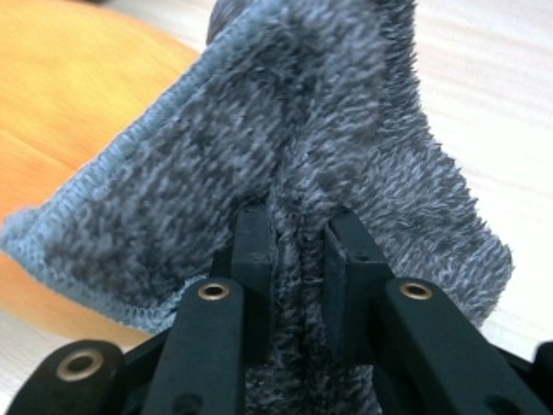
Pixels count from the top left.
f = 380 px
- Of the spot at pixel (410, 220) and the spot at pixel (61, 268), which is a longer way from the camera?
- the spot at pixel (410, 220)
- distance from the spot at pixel (61, 268) to the spot at pixel (222, 208) (cm)? No need to be exact.
- approx. 4 cm
- How much distance separates the camera from the spot at pixel (265, 339) (cm)? No need to be exact.
- approx. 8 cm
